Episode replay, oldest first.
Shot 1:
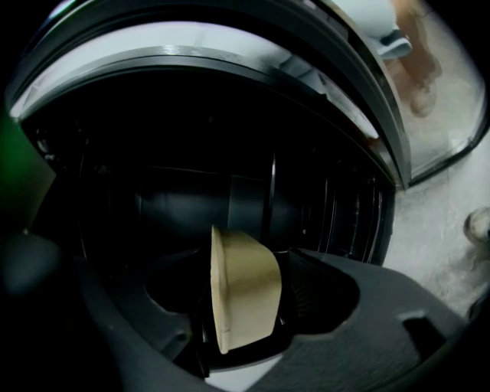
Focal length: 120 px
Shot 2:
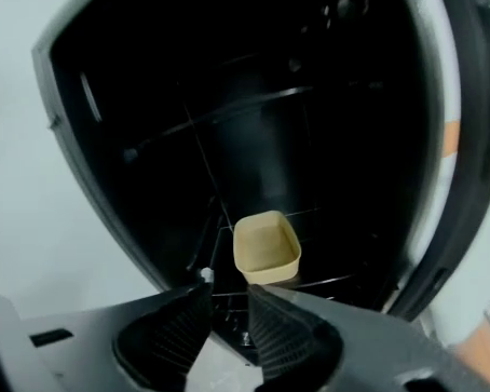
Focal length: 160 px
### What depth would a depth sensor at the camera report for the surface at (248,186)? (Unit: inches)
16.9 in

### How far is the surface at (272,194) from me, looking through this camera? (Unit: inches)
17.2 in

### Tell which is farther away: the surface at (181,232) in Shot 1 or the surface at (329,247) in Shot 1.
the surface at (329,247) in Shot 1

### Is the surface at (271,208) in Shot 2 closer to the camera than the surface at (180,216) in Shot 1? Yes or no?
no

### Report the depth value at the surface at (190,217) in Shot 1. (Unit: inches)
11.7 in

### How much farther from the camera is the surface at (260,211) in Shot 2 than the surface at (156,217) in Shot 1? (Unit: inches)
7.2 in

